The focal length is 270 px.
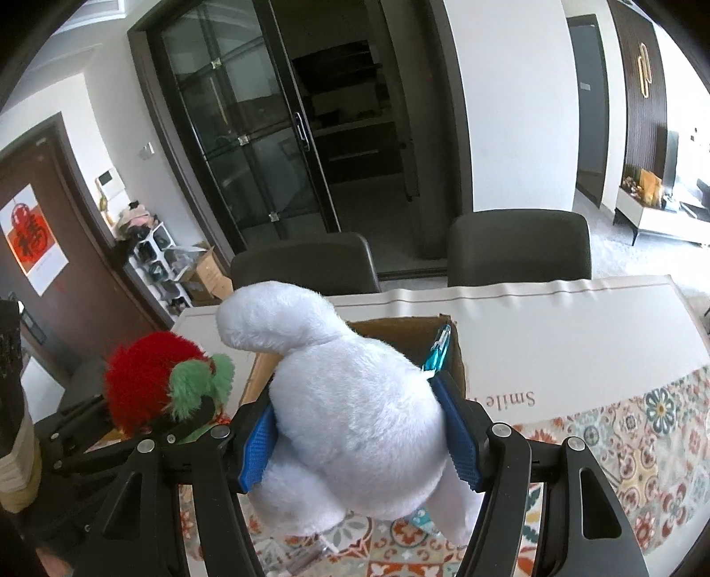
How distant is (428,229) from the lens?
1.608 meters

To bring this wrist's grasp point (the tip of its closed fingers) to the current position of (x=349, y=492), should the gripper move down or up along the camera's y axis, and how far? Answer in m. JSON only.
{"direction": "down", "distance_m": 0.027}

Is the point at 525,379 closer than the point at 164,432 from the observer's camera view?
No

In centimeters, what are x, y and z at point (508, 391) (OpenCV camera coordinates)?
(22.9, 13.1, 35.9)

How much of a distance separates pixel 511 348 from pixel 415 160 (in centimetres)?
124.3

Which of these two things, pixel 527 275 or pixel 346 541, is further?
pixel 527 275

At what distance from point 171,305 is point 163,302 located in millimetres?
71

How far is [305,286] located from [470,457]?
0.580m

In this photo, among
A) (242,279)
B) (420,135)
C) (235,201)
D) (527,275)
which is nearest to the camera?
(527,275)

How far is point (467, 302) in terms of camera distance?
0.505 m

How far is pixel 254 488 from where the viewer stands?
7.5 cm

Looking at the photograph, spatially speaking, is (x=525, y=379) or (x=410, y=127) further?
(x=410, y=127)

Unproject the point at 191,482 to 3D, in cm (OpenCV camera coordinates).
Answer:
(-5.1, 5.3, 5.8)

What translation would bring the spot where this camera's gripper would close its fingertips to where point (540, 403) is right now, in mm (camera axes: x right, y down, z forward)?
(272, 110, 199)

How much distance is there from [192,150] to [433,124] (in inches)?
53.65

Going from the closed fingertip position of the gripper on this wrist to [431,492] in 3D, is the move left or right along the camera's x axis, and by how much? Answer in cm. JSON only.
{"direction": "right", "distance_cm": 2.6}

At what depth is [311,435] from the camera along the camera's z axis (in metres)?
0.081

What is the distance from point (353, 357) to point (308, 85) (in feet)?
11.433

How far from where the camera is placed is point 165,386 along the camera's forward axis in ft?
0.360

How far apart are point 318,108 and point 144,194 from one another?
7.330 feet

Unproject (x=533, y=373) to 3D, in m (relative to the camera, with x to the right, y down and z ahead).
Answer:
(0.280, 0.109, 0.366)

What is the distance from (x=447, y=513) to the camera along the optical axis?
8.5 cm

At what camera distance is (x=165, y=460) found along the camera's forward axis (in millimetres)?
60

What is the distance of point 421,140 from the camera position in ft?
3.993

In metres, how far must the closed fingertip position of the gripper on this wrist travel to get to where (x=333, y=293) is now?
0.491

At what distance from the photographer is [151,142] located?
1052 mm

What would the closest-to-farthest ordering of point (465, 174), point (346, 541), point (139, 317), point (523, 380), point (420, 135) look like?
point (346, 541)
point (523, 380)
point (465, 174)
point (420, 135)
point (139, 317)
